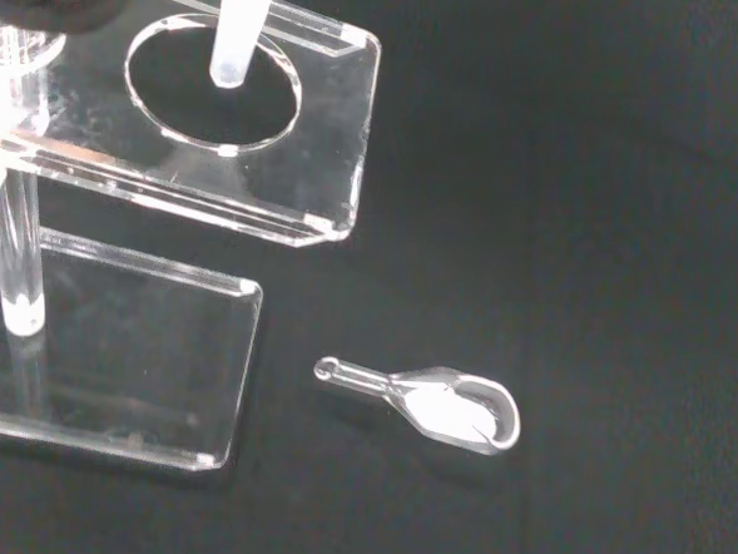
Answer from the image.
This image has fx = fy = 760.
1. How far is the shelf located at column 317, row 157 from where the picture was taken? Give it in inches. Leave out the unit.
7.9
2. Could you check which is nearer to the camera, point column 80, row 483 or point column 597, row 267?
point column 80, row 483
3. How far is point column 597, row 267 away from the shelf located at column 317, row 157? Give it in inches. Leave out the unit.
12.5
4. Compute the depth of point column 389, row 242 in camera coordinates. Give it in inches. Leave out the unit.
17.0
